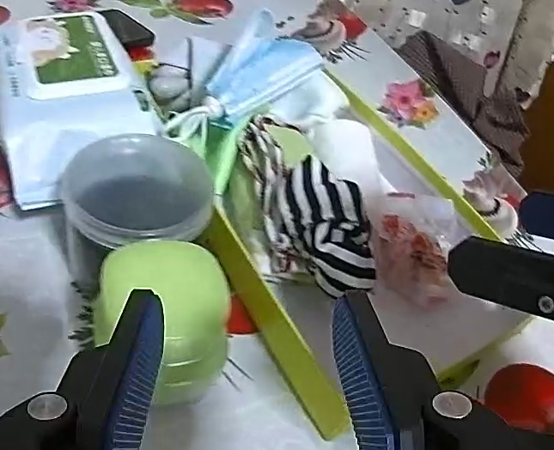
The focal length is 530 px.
- I want to know how far the point at (274,257) is from the camera. Tell me briefly.
- Depth: 0.261m.
- Find the depth of the point at (315,112). Tell me briefly.
- Estimated at 0.337m.
- Of the point at (333,206) and the point at (401,112), which is a longer way from the camera? Tell me briefly.
- the point at (401,112)
